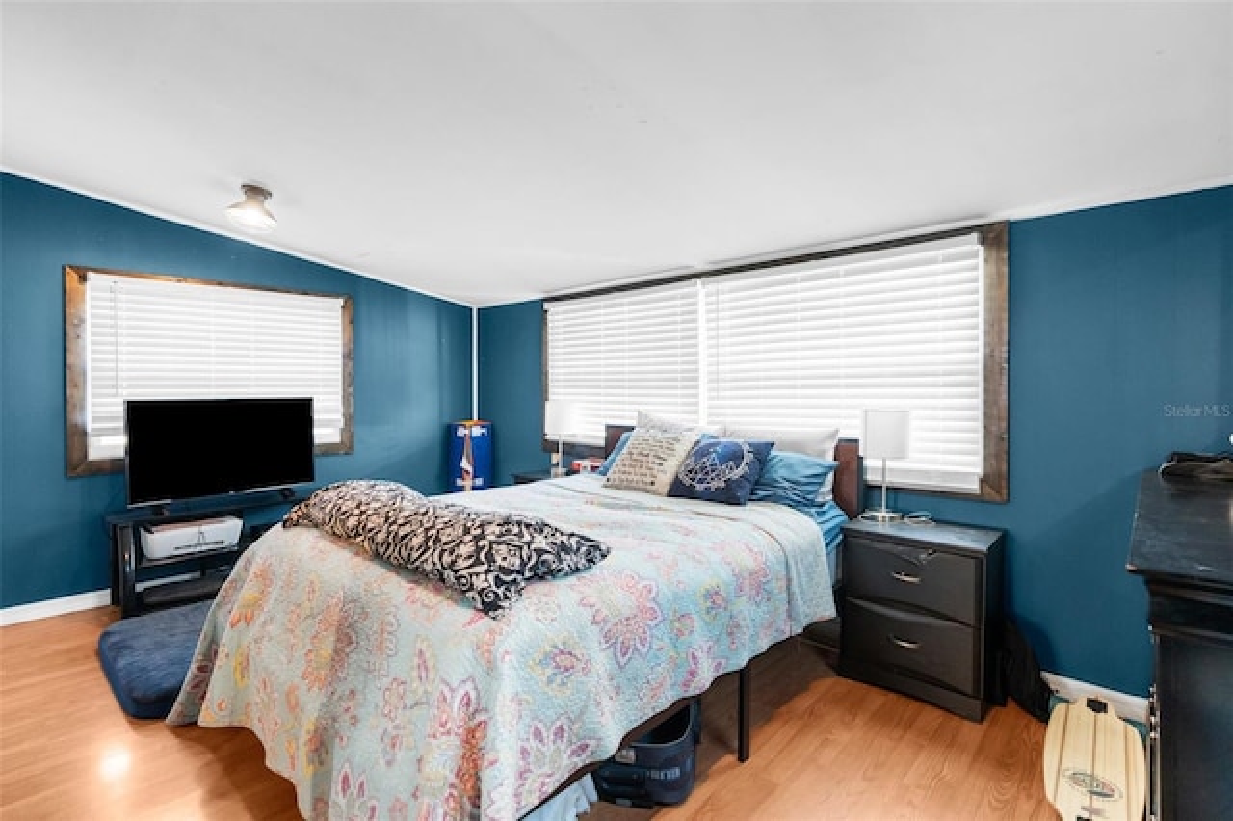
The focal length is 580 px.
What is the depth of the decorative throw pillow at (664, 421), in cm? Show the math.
Edges: (636, 420), (694, 427)
Actual size ≈ 36.9 cm
Size in the image = √((694 - 636)² + (427 - 420)²) = 58 px
Depth = focal length · actual size / size in the image = 580 · 36.9 / 58 = 369.0 cm
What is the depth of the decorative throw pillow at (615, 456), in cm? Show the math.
Edges: (630, 430), (600, 475)
Actual size ≈ 34.3 cm
Size in the image = √((630 - 600)² + (475 - 430)²) = 54 px
Depth = focal length · actual size / size in the image = 580 · 34.3 / 54 = 368.4 cm
